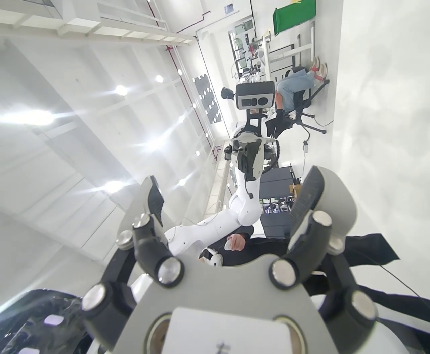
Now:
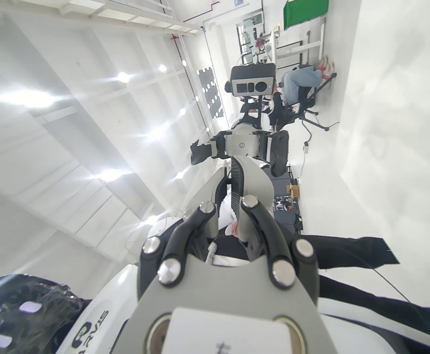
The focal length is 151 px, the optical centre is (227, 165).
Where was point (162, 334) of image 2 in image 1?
on the gripper
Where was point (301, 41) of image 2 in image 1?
[292, 45]
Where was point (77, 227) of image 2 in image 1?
[83, 240]
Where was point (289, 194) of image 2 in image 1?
[292, 194]
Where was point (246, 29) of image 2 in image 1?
[237, 35]
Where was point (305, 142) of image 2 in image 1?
[305, 141]
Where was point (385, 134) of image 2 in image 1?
[371, 136]
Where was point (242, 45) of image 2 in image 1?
[235, 50]
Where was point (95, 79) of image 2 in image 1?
[94, 94]
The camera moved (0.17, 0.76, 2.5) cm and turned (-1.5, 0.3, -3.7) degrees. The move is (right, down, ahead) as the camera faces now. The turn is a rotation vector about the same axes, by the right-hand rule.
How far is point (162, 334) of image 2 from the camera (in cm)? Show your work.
In image 1: it moves with the camera, so can't triangulate
Depth by eye ≈ 4.7 cm
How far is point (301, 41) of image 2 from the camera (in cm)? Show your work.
In image 1: (292, 45)
Lens distortion: small
Without the rotation = (292, 45) rotated by (1.5, -0.3, 3.7) degrees = (300, 43)
Disparity in y = 43 − 41 = 2 px, too small to triangulate
Depth by eye ≈ 257.9 cm
